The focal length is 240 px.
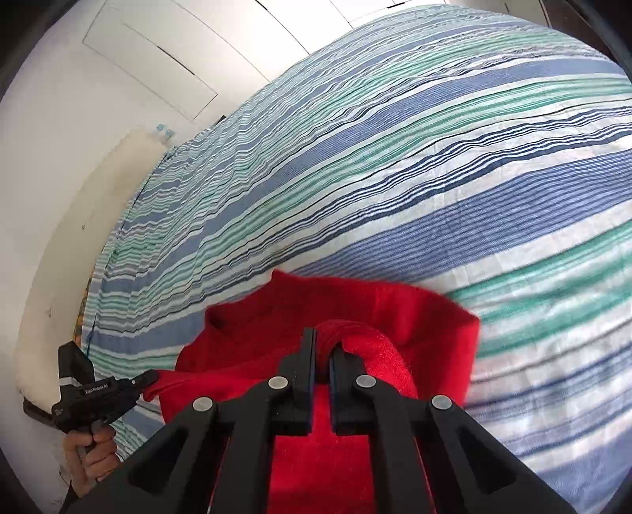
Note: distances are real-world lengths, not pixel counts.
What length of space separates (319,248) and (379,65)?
44.9 cm

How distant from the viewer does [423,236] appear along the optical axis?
0.568ft

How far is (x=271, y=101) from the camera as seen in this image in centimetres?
71.5

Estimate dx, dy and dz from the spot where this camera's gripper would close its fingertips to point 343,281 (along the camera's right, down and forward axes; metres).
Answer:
(0.017, -0.029, 0.058)

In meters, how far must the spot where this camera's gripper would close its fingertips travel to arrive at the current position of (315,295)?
0.074

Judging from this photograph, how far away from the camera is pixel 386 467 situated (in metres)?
0.043

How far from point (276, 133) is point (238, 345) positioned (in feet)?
1.522

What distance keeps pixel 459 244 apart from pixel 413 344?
0.252 ft

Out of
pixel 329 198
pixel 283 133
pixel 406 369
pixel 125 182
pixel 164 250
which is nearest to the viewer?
pixel 406 369

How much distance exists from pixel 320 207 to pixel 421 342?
0.609 feet

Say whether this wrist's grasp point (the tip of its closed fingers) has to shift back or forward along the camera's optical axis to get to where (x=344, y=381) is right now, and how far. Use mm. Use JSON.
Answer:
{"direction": "back", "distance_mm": 51}

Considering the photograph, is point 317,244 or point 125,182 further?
point 125,182

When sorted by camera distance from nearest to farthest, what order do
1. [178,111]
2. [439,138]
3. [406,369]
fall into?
[406,369]
[439,138]
[178,111]

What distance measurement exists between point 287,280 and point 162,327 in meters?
0.379

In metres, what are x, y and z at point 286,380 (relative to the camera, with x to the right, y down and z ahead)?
(-0.011, 0.037, 0.077)

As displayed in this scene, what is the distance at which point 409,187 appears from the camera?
0.199 metres

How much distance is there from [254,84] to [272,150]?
1811 millimetres

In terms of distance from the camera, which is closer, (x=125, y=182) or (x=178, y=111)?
(x=125, y=182)

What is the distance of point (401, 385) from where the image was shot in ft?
0.373

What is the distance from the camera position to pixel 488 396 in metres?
0.103

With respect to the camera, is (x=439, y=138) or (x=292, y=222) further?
(x=292, y=222)

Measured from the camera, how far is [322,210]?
0.261 m

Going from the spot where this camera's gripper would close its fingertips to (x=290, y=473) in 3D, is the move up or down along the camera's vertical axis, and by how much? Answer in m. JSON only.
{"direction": "down", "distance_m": 0.098}

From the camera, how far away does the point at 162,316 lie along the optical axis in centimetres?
45.3

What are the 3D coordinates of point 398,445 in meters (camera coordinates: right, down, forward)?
(0.020, 0.044, 0.049)

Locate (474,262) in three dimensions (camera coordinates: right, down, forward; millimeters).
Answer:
(104, -6, 140)

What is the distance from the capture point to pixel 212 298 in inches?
13.53
